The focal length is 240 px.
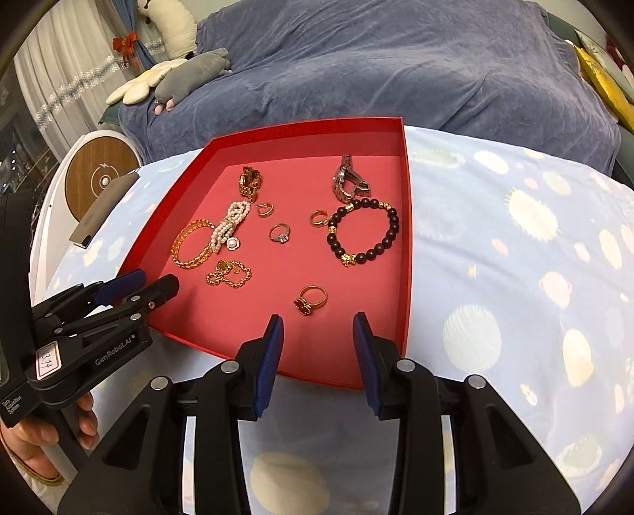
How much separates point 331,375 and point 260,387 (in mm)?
79

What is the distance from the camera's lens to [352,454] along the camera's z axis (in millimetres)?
107

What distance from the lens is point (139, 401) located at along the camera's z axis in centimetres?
5.2

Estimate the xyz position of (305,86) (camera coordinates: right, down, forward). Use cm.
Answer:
(-3.6, -53.0, 62.1)

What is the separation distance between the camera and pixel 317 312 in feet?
0.547

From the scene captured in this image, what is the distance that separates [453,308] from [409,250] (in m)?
0.053

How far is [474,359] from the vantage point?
0.123 metres

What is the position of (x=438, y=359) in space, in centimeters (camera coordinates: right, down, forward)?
(7.6, 6.4, 13.0)

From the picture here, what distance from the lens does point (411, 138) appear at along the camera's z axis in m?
0.265

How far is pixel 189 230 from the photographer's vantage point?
0.248 m

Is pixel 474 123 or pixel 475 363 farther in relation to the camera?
pixel 474 123

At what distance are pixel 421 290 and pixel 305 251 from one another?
96mm

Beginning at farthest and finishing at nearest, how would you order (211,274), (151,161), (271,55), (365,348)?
(151,161), (271,55), (211,274), (365,348)

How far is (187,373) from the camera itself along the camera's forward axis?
0.156 m

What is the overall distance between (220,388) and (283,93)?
2.688 ft

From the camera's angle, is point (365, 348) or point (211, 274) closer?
point (365, 348)

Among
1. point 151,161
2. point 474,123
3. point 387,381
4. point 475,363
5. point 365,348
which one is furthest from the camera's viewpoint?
point 151,161

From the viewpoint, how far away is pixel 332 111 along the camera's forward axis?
25.68 inches

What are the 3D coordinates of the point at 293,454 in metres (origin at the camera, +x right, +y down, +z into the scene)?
(-0.014, 0.120, 0.112)

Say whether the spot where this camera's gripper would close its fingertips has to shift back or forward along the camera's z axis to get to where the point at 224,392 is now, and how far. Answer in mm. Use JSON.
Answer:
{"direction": "back", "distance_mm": 66}

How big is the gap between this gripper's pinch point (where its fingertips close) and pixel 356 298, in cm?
4.6

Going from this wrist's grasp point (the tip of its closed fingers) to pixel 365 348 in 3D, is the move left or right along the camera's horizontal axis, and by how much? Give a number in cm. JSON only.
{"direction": "right", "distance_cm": 1.8}

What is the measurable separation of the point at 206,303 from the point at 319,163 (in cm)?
19.0

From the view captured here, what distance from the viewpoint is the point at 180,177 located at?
240mm

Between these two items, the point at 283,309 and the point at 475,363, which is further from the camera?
the point at 283,309

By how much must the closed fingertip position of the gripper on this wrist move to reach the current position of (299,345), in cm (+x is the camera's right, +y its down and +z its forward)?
(-1.3, 2.2, 2.7)

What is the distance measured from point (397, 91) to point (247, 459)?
797 mm
